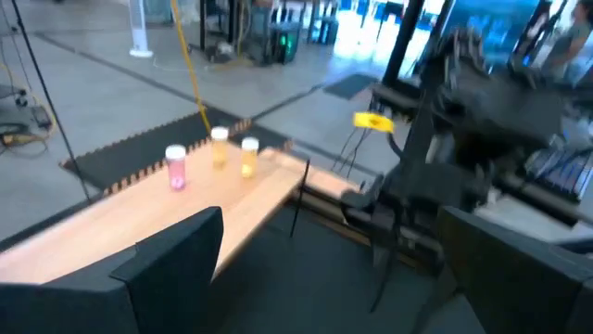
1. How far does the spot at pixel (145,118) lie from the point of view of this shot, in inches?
105.6 in, roughly.
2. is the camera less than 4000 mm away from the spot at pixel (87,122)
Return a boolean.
true
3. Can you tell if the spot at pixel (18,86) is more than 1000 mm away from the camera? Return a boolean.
true
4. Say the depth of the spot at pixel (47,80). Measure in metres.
The spot at pixel (47,80) sits about 2.969 m away.
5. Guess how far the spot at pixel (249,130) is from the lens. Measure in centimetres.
Roughly 281.1 cm.
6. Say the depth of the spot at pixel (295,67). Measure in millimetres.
Its depth is about 4879 mm.
